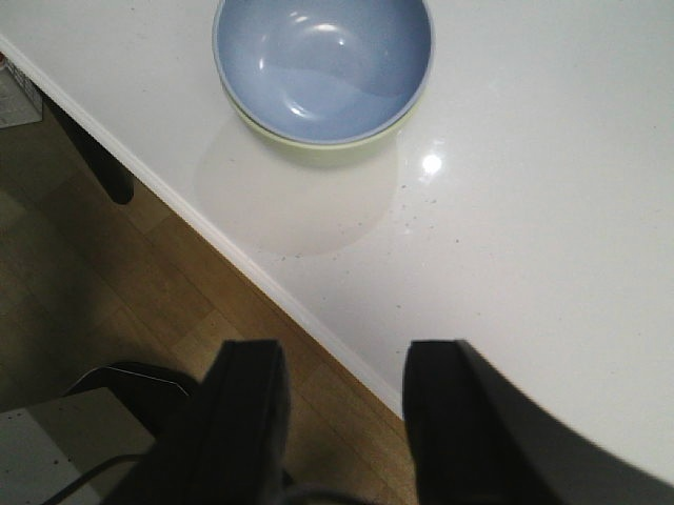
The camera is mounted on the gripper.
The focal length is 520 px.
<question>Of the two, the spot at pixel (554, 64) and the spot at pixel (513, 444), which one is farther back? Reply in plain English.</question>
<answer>The spot at pixel (554, 64) is more distant.</answer>
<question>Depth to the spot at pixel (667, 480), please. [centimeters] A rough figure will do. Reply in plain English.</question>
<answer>29 cm from the camera.</answer>
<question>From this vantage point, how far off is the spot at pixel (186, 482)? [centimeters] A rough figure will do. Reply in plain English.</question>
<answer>Roughly 7 cm from the viewpoint.</answer>
